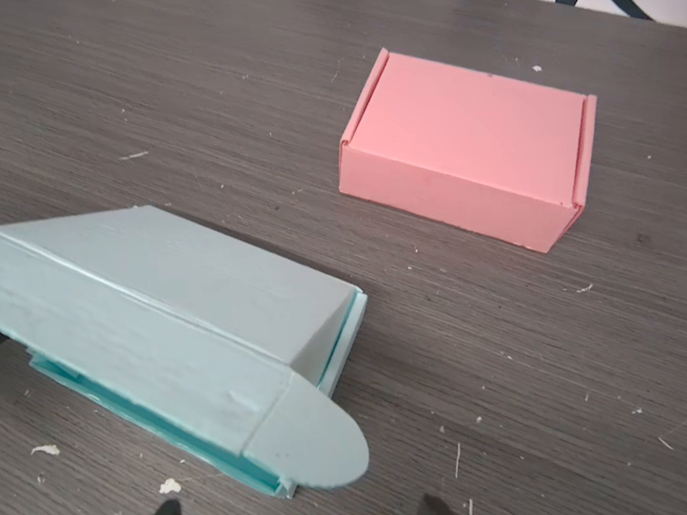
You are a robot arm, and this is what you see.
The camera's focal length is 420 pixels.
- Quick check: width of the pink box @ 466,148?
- ~151 millimetres
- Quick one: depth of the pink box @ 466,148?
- ~272 millimetres
